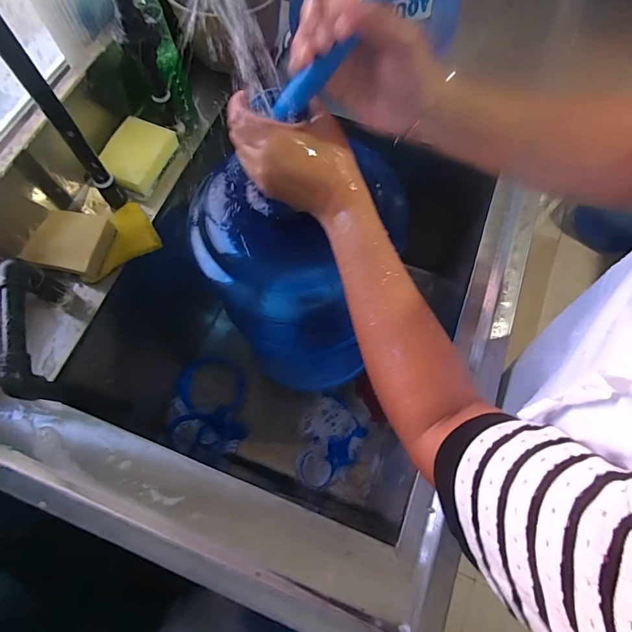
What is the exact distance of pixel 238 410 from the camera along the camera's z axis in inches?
31.44

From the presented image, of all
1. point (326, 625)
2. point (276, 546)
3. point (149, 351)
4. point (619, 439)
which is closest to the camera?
point (619, 439)

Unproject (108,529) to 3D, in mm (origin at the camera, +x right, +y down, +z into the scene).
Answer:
(-215, 221, 410)

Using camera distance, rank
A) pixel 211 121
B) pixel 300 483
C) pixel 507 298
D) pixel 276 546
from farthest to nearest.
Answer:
pixel 300 483
pixel 211 121
pixel 507 298
pixel 276 546

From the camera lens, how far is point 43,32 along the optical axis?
1.883ft

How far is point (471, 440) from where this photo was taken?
26.2 centimetres

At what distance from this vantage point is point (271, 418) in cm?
79.5

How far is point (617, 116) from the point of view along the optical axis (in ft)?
1.036

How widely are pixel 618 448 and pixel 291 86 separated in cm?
31.9

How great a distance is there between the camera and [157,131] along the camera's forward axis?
0.563 meters

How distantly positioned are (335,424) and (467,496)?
0.559m

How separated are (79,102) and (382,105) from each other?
471 mm

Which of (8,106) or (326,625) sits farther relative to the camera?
(8,106)

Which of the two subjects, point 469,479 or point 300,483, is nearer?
point 469,479

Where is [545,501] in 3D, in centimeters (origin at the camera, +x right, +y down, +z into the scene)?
(11.5, 9.3, 19.8)

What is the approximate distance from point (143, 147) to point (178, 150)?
0.057m

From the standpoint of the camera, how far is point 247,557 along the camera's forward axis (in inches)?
16.25

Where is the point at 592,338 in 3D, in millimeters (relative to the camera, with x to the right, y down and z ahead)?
(186, 15, 268)

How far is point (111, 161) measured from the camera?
0.531 metres

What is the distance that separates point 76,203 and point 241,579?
1.703 feet

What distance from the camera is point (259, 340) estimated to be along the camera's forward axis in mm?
676

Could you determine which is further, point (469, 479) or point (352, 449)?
point (352, 449)

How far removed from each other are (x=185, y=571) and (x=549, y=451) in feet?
1.165
